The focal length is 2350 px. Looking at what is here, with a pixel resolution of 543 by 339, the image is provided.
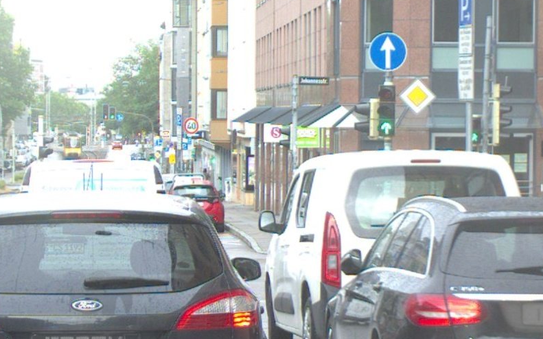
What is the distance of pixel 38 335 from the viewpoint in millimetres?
10490

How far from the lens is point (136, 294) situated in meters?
10.6

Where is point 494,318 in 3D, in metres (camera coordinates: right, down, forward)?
(1.20, 0.79, 12.68)

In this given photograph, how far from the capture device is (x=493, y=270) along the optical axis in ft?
41.5

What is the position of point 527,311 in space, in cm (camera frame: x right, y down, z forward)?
(138, 76, 1272)

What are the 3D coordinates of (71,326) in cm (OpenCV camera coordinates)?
(-90, 70, 1048)

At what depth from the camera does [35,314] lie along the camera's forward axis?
1053 cm

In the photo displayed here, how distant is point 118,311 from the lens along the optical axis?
1055cm

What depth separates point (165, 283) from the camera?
10.6m

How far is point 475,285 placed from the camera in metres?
12.7

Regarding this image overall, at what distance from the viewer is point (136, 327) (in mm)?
10548

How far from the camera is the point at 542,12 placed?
64498 mm
